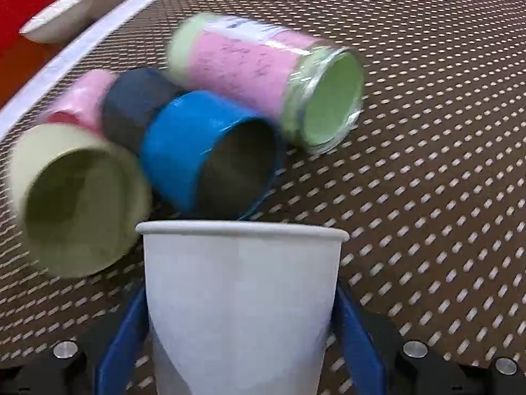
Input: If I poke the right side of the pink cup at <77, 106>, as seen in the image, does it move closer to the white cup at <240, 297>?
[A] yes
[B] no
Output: B
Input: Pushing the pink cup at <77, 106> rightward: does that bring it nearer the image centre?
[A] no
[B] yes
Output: B
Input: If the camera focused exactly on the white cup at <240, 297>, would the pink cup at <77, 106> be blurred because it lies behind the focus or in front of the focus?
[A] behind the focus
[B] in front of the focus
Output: A
